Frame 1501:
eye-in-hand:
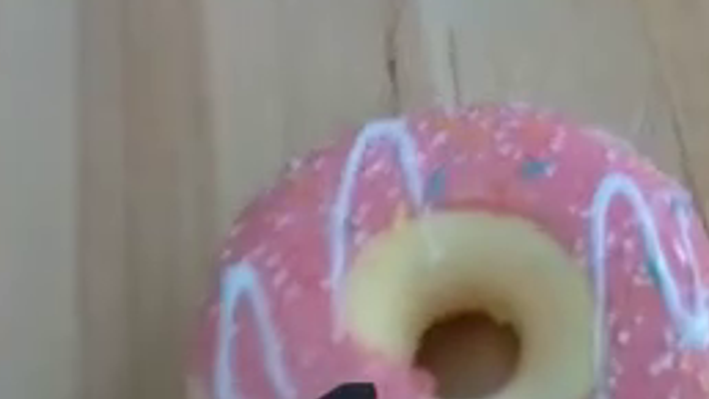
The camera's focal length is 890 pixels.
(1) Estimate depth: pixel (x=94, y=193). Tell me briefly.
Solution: About 18.2 cm from the camera.
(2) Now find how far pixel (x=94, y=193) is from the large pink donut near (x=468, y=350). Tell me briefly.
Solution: I'd say 8.1 cm.
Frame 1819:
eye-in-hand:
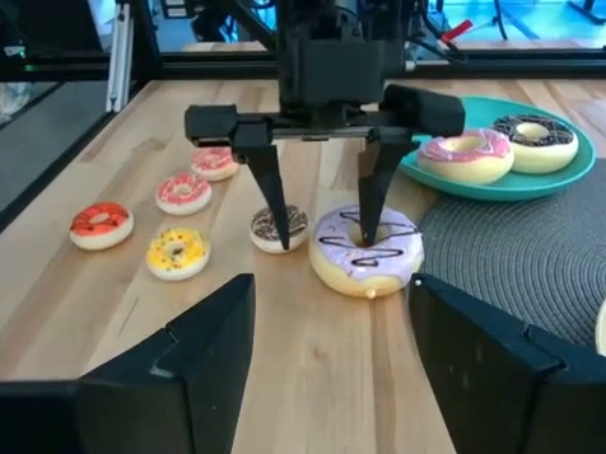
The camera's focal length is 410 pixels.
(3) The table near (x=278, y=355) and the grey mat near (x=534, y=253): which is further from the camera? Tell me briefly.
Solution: The farther one is the grey mat.
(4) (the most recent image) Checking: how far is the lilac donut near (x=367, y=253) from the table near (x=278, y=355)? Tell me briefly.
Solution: 8.9 cm
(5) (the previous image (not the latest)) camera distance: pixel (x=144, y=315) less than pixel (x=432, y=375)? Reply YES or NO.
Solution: NO
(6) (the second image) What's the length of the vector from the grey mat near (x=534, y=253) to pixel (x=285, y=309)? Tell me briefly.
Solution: approx 19.5 cm
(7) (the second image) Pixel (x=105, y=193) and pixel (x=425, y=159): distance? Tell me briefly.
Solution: approx 30.5 cm
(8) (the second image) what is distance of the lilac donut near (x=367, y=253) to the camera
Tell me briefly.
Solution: It's about 28.5 cm away.
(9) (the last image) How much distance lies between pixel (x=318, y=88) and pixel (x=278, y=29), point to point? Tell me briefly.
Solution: The distance is about 7.2 cm.
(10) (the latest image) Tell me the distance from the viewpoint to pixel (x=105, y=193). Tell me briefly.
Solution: I'd estimate 40.3 cm.
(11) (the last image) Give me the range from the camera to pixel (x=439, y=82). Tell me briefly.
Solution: I'd estimate 58.7 cm.
